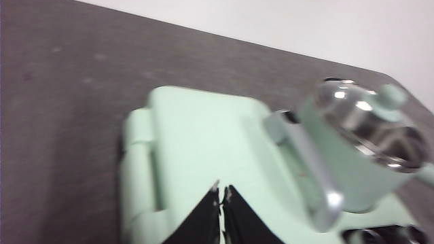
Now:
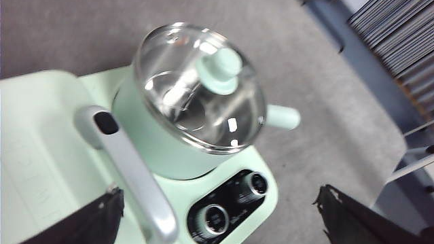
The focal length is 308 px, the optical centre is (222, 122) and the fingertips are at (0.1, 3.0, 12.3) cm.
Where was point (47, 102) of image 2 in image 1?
[246, 112]
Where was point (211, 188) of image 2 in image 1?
[367, 226]
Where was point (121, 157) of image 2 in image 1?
[301, 141]
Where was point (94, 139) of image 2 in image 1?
[278, 133]
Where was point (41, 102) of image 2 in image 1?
[241, 111]
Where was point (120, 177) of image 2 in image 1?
[297, 161]
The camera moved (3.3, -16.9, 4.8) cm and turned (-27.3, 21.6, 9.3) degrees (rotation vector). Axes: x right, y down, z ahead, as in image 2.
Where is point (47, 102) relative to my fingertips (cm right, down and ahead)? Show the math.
Same point in image 1: (246, 112)
Lens distortion: small
Without the rotation = (246, 112) rotated by (27.3, -21.6, -9.3) degrees = (103, -50)
Parallax in y = -50 − 102 = -152 px
Pixels from centre = -50 − 122 = -172 px
Depth = (focal length × move down − pixels from centre × move ahead) / parallax = (308 × (-16.9) − (-172) × 4.8) / (-152) = (-5205.2 − (-825.6)) / (-152) = -4379.6 / (-152) = 28.8 cm
Right of the camera ≈ -16.2 cm
Down from the camera ≈ -1.8 cm
From the fingertips = (right, down, depth) − fingertips = (-16.2, -1.8, 28.8) − (0.1, 3.0, 12.3) = (-16.3, -4.8, 16.5) cm
Would closing now pinch that exact spot? no
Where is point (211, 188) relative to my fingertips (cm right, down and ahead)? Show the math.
Same point in image 1: (367, 226)
Lens distortion: small
Without the rotation = (367, 226) rotated by (27.3, -21.6, -9.3) degrees = (240, 59)
Parallax in y = 59 − 188 = -129 px
Pixels from centre = 59 − 122 = -63 px
Depth = (focal length × move down − pixels from centre × move ahead) / parallax = (308 × (-16.9) − (-63) × 4.8) / (-129) = (-5205.2 − (-302.4)) / (-129) = -4902.8 / (-129) = 38.0 cm
Right of the camera = (x − centre x) × depth / focal length = (211 − 222) × 38.0 / 308 = -1.4 cm
Down from the camera = (y − centre y) × depth / focal length = (188 − 122) × 38.0 / 308 = 8.1 cm
From the fingertips = (right, down, depth) − fingertips = (-1.4, 8.1, 38.0) − (0.1, 3.0, 12.3) = (-1.5, 5.1, 25.7) cm
Would closing now pinch that exact spot? no
